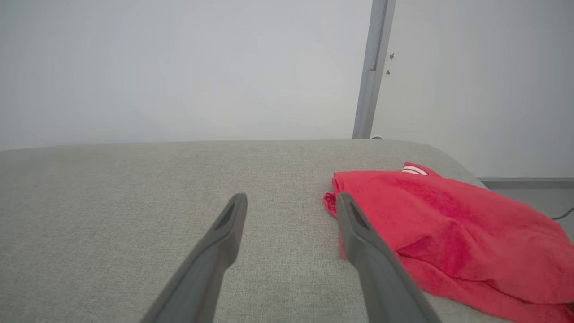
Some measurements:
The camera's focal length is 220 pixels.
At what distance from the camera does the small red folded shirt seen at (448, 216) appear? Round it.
~0.22 m

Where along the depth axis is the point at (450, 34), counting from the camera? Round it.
~0.55 m

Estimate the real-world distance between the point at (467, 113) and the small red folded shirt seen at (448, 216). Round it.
~0.62 m

